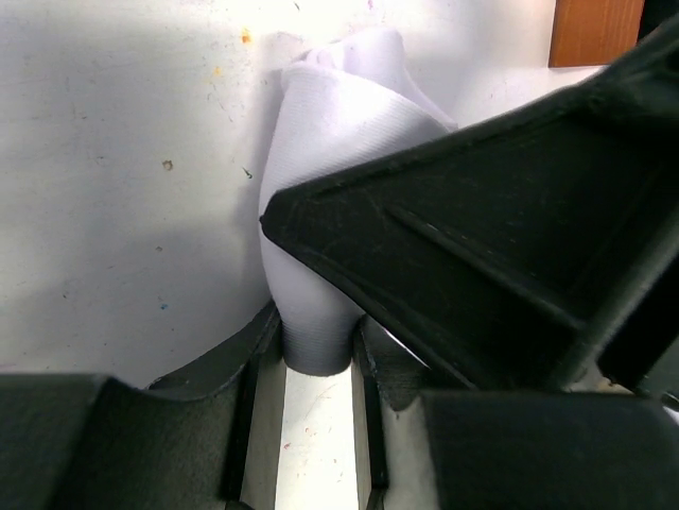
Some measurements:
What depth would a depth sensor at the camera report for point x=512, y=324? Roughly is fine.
about 8 centimeters
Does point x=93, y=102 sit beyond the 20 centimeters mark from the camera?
nope
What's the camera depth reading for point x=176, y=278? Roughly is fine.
about 12 centimeters
